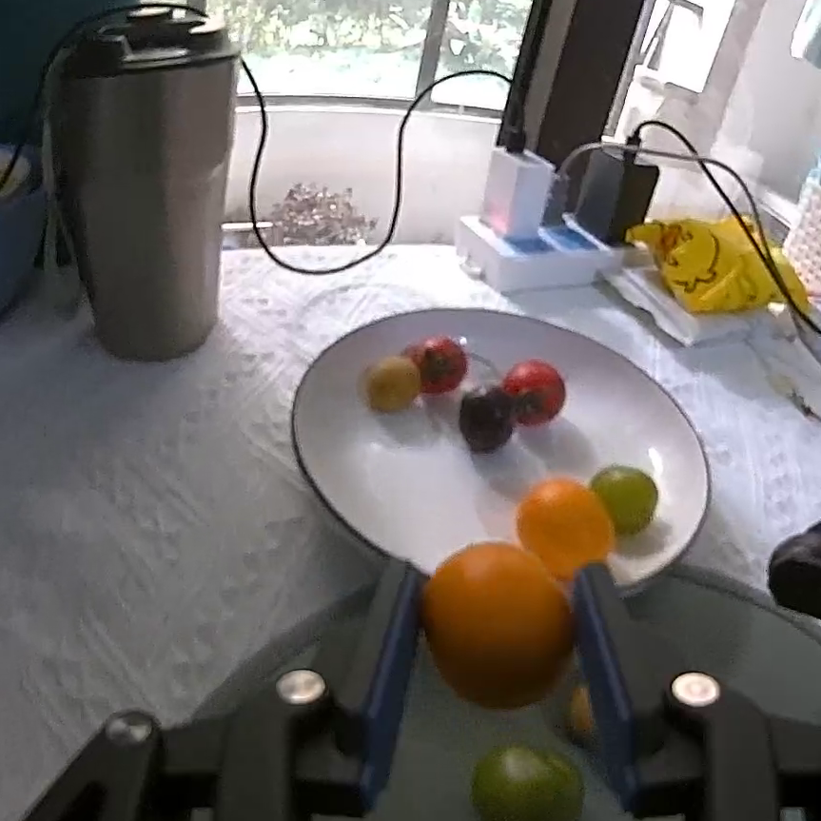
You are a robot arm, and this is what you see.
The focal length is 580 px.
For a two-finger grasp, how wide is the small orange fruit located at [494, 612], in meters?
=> 0.030m
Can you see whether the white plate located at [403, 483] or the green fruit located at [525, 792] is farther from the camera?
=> the white plate
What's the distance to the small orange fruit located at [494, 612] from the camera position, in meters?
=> 0.110m
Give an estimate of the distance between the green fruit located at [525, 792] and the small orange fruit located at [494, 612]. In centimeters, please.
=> 6.9cm
